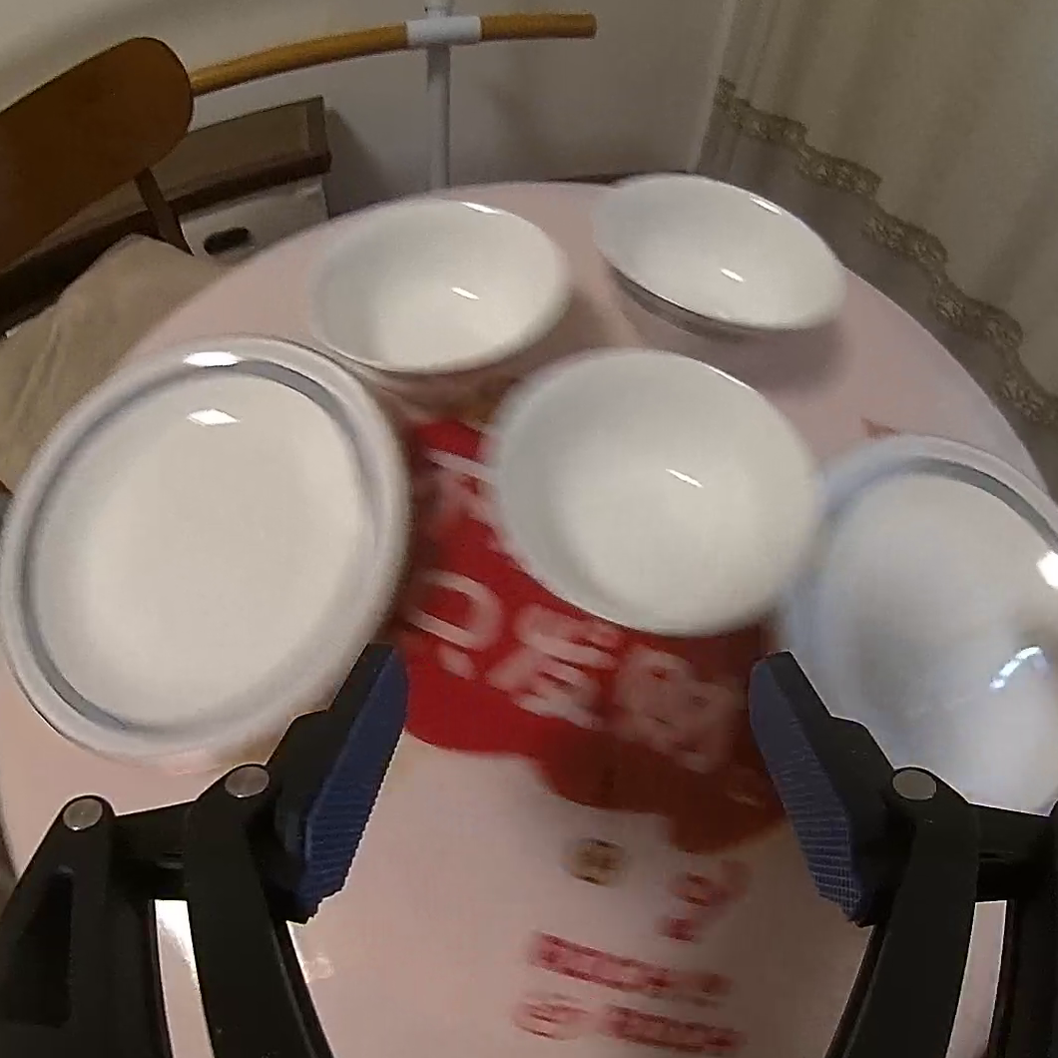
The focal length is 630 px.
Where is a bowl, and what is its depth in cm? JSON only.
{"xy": [655, 491], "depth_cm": 26.0}
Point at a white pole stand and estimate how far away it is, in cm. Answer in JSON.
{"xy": [440, 2], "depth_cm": 86.6}
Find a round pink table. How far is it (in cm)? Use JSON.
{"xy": [475, 850], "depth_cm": 21.0}
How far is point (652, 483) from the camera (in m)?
0.260
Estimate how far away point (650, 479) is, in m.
0.261
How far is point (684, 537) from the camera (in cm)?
25.3
